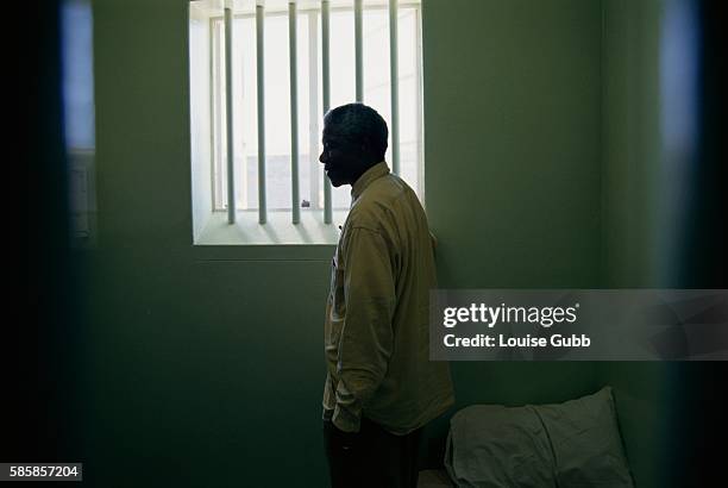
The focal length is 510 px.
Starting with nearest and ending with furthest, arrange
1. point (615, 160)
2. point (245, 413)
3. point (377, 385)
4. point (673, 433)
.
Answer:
point (377, 385)
point (673, 433)
point (615, 160)
point (245, 413)

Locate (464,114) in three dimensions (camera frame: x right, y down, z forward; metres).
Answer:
(0.38, -0.48, 1.90)

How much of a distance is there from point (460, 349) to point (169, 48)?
1.66m

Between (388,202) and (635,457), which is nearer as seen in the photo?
(388,202)

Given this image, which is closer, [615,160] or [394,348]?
[394,348]

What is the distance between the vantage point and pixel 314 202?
7.13ft

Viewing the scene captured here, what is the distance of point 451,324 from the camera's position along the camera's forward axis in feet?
5.38

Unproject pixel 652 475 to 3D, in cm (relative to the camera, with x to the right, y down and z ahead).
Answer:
(86, 69, 151)

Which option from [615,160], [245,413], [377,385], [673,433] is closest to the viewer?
[377,385]

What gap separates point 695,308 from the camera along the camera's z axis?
4.07 feet

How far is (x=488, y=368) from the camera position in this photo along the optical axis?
75.2 inches

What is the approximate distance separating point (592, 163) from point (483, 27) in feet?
2.11

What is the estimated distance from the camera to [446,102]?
1.90m

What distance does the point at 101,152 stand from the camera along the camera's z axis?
2.14 metres

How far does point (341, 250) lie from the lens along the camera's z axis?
47.1 inches

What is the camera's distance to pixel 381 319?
3.68 feet

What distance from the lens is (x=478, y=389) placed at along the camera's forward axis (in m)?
1.91

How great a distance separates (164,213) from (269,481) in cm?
117

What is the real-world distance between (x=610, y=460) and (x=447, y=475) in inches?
21.6

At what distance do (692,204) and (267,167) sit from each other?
1.56m

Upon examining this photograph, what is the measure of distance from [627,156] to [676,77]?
36 centimetres

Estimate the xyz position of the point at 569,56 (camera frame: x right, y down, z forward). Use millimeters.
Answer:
(749, -684, 1854)
